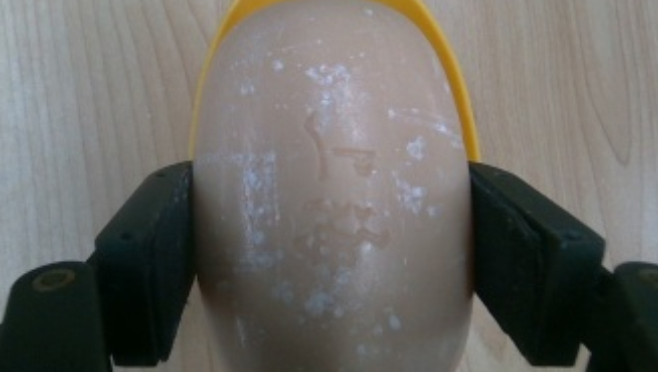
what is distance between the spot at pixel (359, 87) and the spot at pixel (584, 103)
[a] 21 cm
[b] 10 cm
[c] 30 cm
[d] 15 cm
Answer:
[d] 15 cm
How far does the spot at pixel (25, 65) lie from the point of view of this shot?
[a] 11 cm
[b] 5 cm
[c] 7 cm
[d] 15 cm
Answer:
[d] 15 cm
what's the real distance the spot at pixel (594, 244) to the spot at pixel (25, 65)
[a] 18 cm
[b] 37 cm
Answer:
[a] 18 cm
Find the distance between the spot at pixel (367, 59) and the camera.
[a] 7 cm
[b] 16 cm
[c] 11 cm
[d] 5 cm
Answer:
[a] 7 cm
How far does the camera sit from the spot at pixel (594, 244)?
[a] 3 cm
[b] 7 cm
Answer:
[b] 7 cm
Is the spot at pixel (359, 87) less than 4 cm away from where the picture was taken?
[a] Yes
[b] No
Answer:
[b] No
